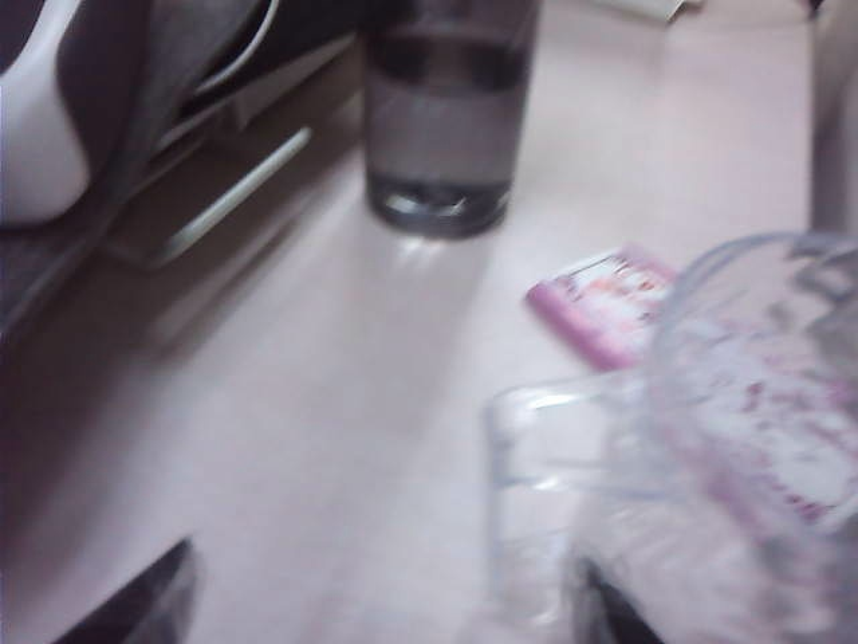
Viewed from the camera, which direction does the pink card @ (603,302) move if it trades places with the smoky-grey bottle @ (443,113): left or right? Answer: Left
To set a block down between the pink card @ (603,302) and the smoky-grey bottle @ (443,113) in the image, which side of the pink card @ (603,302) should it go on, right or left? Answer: Left
